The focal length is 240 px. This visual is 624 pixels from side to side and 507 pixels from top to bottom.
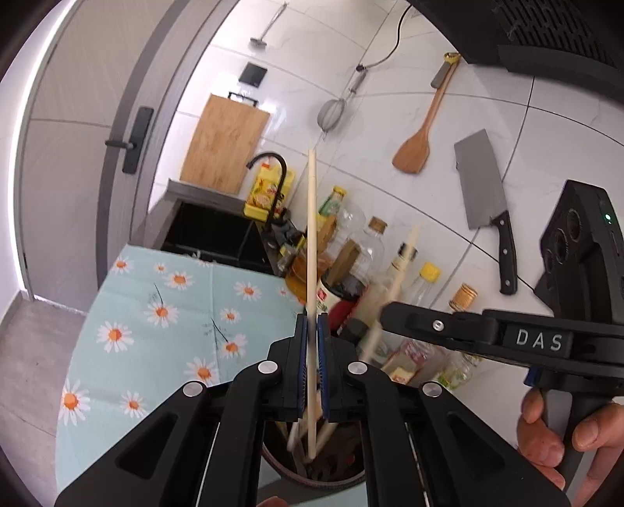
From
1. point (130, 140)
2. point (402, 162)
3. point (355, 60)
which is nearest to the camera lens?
point (402, 162)

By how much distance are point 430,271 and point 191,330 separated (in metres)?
0.390

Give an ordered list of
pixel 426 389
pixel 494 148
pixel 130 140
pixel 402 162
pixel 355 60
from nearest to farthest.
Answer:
pixel 426 389
pixel 494 148
pixel 402 162
pixel 130 140
pixel 355 60

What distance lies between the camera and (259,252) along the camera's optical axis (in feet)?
2.589

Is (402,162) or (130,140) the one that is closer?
(402,162)

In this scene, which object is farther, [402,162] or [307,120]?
[307,120]

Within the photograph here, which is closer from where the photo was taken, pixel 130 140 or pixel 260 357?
pixel 260 357

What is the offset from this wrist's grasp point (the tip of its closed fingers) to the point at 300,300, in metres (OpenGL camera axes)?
(-0.031, -0.058, -0.430)

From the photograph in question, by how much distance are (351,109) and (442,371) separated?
33.64 inches

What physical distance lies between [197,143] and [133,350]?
79.1cm

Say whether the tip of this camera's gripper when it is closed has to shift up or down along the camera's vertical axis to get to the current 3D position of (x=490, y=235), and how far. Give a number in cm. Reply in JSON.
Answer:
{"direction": "up", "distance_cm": 7.6}

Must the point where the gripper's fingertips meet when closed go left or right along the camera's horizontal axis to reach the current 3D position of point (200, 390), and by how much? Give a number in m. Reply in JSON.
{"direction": "left", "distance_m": 0.036}

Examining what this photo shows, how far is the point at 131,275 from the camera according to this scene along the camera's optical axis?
364 millimetres

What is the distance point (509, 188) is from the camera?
28.0 centimetres

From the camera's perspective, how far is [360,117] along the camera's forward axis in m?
0.691

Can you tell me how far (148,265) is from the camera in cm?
41.4

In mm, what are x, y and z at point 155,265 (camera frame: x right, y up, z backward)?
(-330, -9, -428)

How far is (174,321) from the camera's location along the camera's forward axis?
13.33 inches

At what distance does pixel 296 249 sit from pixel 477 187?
0.497 m

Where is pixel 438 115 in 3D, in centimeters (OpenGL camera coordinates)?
(28.5, 33.1, -41.9)

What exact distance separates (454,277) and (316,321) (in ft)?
1.091

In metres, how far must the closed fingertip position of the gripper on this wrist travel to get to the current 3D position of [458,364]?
0.267

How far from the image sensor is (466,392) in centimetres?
28.0

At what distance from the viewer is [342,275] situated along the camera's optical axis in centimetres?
47.3

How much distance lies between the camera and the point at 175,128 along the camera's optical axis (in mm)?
720

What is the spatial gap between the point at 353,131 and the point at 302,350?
2.601 ft

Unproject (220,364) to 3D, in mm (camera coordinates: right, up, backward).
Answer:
(-138, -153, -316)
